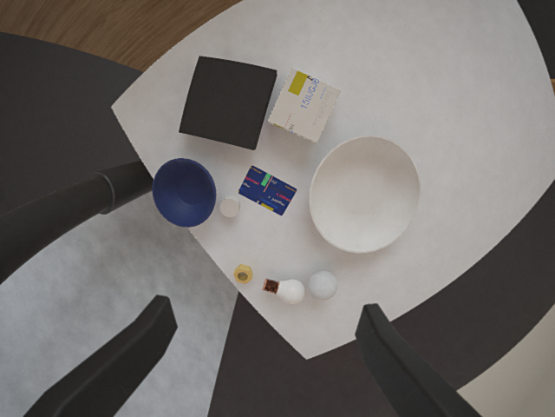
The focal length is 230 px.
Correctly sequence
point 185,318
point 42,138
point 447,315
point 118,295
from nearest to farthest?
point 118,295, point 185,318, point 42,138, point 447,315

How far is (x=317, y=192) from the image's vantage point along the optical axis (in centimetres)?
35.7

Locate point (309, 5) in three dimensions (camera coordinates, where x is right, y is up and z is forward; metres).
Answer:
(0.053, 0.341, 0.279)

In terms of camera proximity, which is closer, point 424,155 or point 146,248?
point 424,155

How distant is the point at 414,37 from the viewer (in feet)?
0.934

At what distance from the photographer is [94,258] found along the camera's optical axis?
0.480 m

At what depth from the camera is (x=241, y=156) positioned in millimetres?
365

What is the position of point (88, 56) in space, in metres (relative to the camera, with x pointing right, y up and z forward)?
(-1.233, 0.989, 0.907)

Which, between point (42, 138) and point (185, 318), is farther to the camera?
point (42, 138)

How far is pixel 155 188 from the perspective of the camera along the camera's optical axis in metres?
0.341

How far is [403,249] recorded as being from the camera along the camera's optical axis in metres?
0.412

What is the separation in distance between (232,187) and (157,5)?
0.484m

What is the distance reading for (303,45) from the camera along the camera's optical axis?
0.305 m

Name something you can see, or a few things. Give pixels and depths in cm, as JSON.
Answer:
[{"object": "nut", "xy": [242, 277], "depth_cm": 42.8}, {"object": "bowl", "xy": [184, 192], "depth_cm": 38.1}, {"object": "card", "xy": [267, 190], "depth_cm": 38.0}, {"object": "box", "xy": [303, 105], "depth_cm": 29.5}, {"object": "bulb", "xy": [285, 289], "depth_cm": 39.7}, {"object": "cap", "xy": [230, 206], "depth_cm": 37.2}]

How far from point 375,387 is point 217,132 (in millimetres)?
2772

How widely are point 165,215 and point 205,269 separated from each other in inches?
26.36

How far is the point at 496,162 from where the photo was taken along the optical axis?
13.64 inches

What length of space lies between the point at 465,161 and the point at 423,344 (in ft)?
6.804
